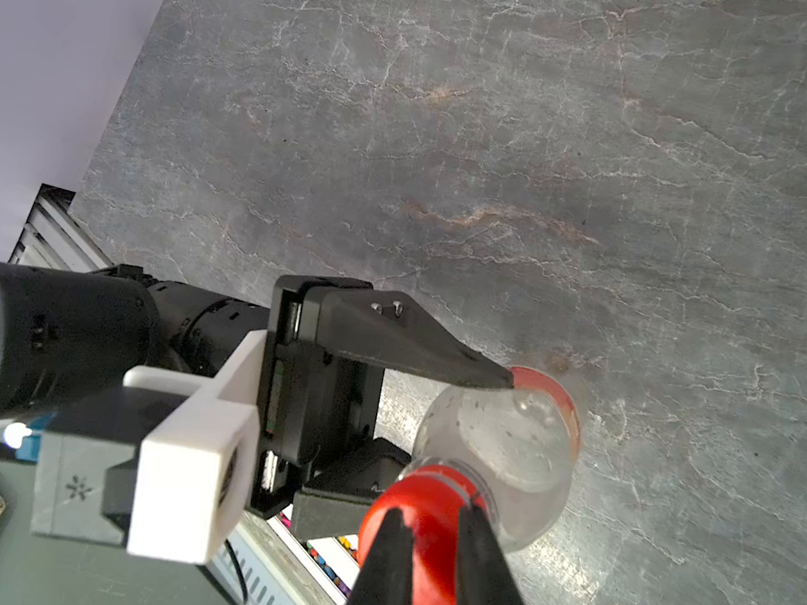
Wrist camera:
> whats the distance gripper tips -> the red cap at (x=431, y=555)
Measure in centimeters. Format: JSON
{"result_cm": 0.4}
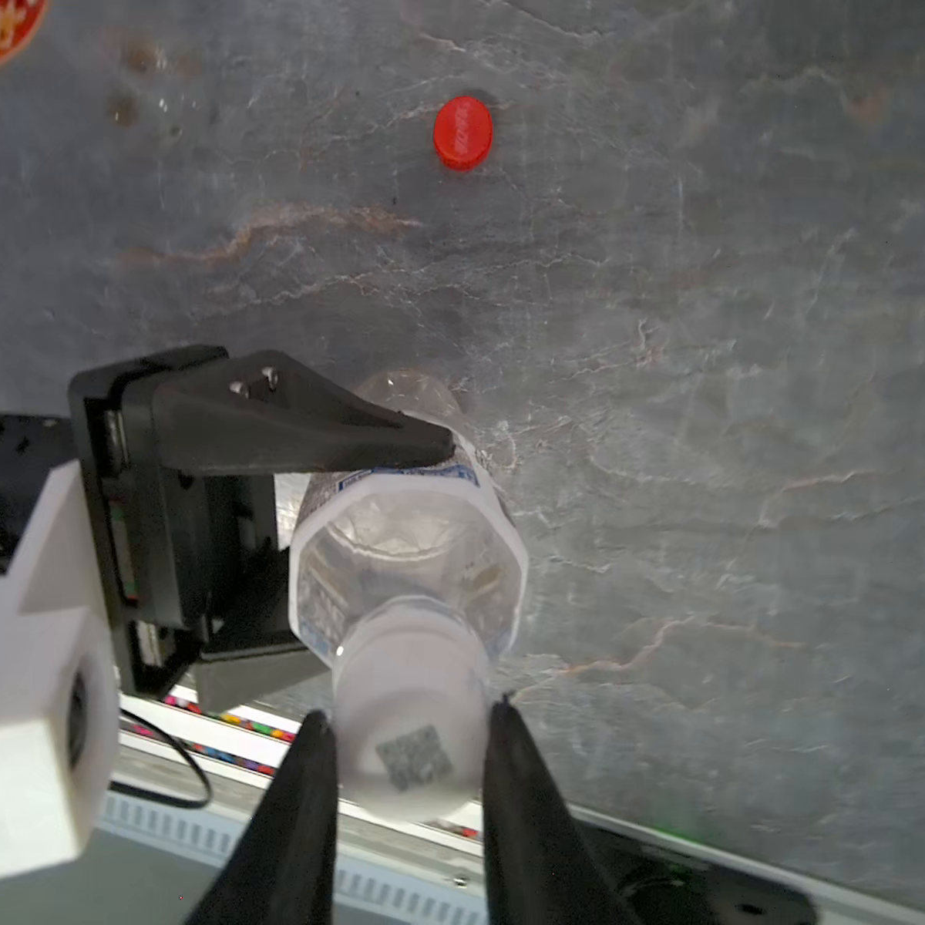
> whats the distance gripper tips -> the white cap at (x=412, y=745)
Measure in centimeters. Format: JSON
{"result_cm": 1.0}
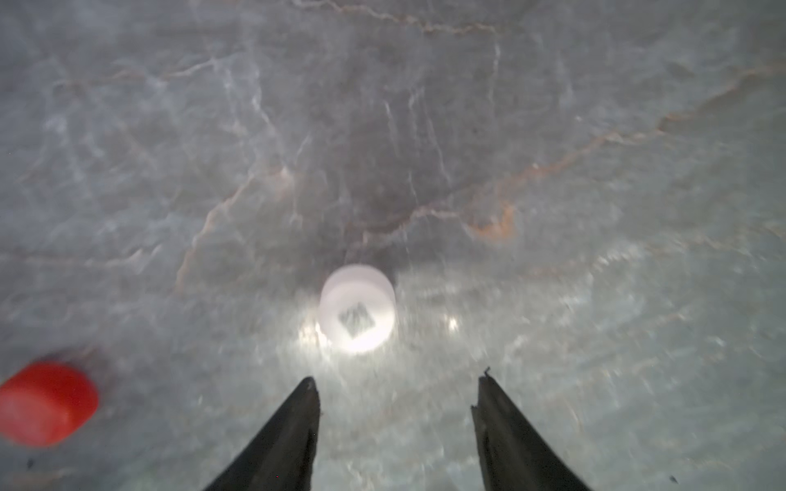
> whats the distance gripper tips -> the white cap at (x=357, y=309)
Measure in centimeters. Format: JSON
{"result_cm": 3.1}
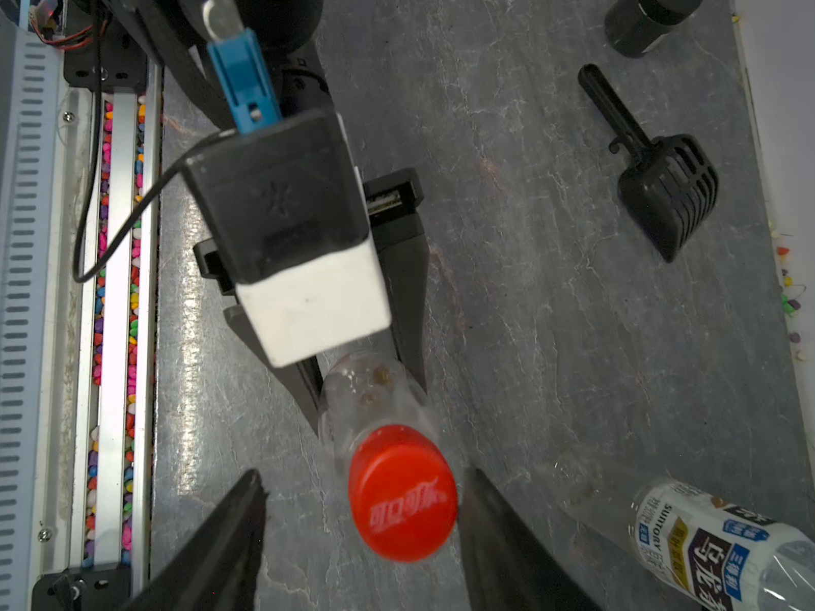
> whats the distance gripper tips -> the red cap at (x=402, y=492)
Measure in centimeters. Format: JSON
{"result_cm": 1.3}
